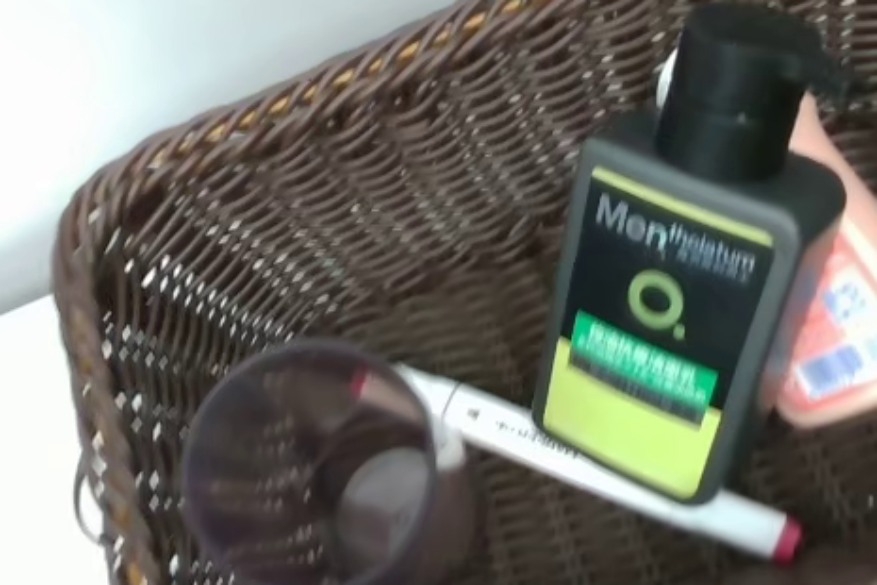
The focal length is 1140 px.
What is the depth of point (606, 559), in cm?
37.3
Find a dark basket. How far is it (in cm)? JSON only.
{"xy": [376, 204], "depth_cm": 37.4}
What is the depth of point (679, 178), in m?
0.287
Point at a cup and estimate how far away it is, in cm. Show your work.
Location: (329, 493)
Endpoints: (232, 576), (418, 397)
Span in pixels = sqrt((418 - 232)^2 + (576 - 397)^2) = 258 px
Physical span ≈ 8.4 cm
Distance from the camera = focal length * physical span / span in pixels = 1140 * 8.4 / 258 = 37.1 cm
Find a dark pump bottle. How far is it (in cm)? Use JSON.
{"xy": [702, 225], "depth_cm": 28.8}
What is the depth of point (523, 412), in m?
0.372
